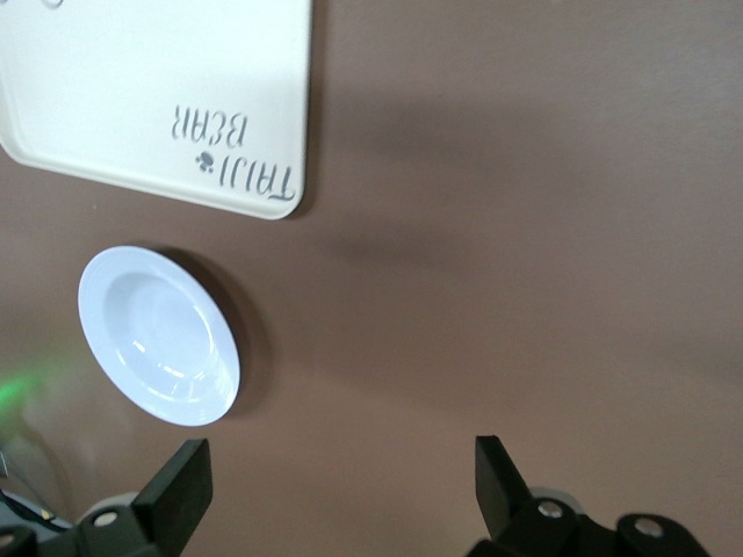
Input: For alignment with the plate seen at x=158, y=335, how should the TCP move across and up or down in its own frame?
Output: Move 23.5 centimeters left and 4.5 centimeters down.
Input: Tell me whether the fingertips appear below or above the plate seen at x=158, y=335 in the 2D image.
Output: The fingertips appear below the plate seen at x=158, y=335 in the 2D image.
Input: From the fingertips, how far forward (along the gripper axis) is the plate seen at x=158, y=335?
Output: The plate seen at x=158, y=335 is 35.3 centimeters ahead.
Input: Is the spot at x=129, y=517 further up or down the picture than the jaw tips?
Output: In the picture, the spot at x=129, y=517 appears further down.
